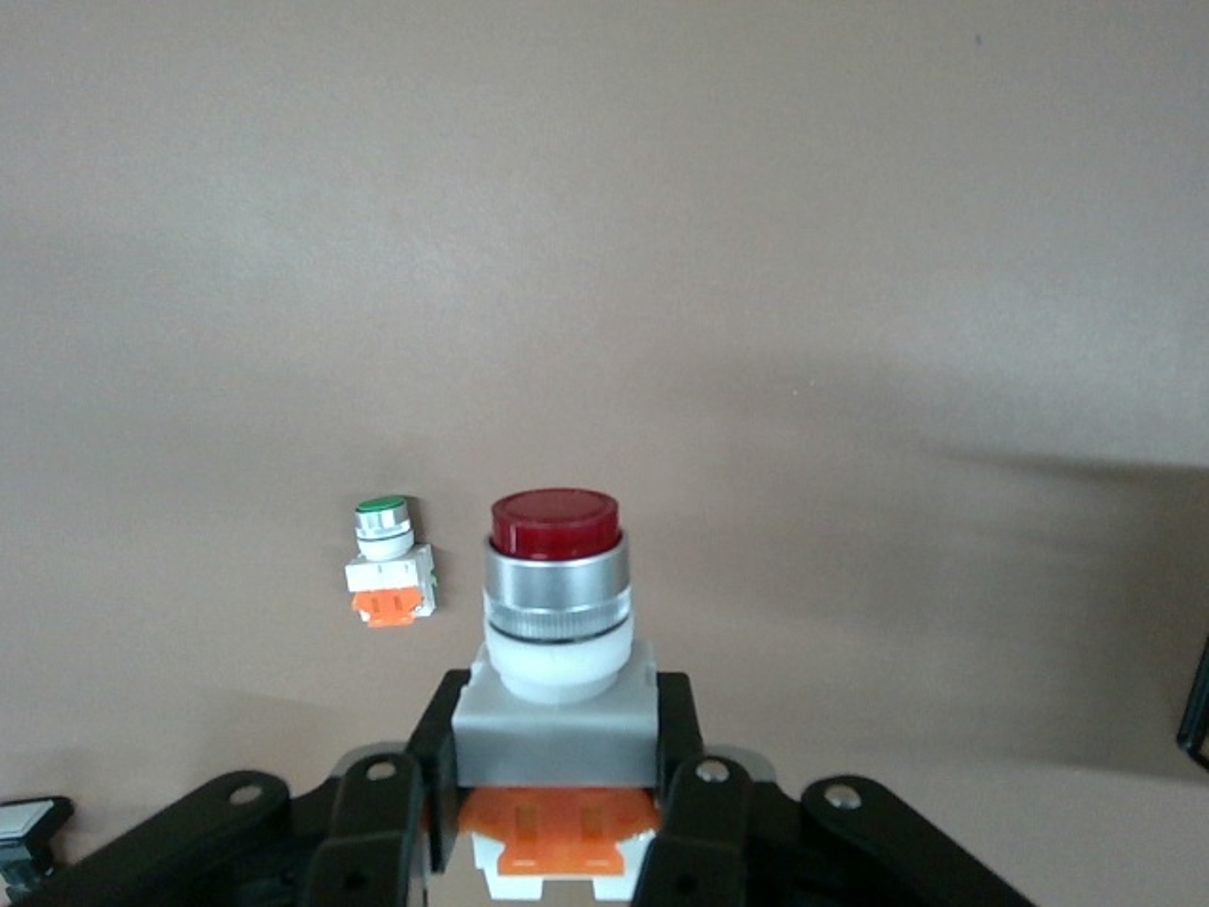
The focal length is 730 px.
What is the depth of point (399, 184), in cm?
35.8
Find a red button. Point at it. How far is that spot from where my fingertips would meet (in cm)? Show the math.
Where the fingertips would meet: pixel (564, 738), depth ≈ 16.4 cm
Red button: pixel (548, 524), depth ≈ 12.8 cm
Ahead = object depth − fingertip depth = 12.8 − 16.4 = -3.6 cm
Right of the fingertips ≈ 0.0 cm
Down from the fingertips ≈ -5.1 cm
Distance = √(ahead² + right² + down²) = √((-3.6)² + 0.0² + (-5.1)²) = 6.2 cm
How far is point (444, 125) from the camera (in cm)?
35.2
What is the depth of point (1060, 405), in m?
0.37
